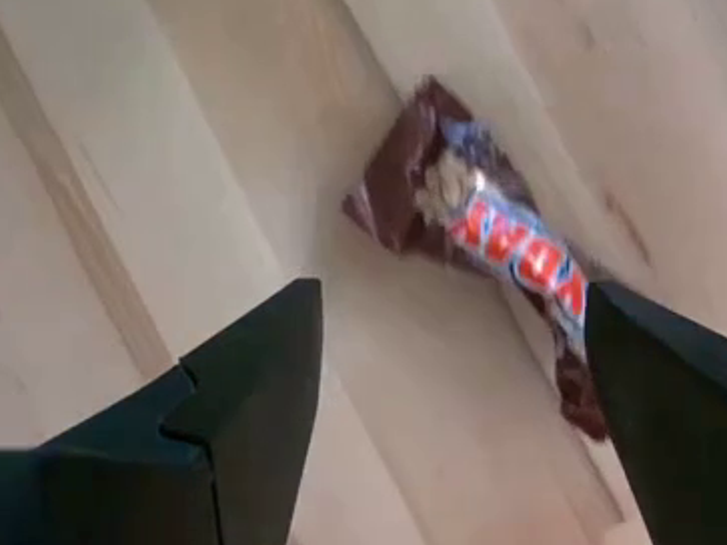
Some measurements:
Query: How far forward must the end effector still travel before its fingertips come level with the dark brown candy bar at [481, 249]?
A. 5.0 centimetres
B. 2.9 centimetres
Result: A
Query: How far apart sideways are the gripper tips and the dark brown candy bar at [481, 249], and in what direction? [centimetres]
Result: right: 0.7 centimetres
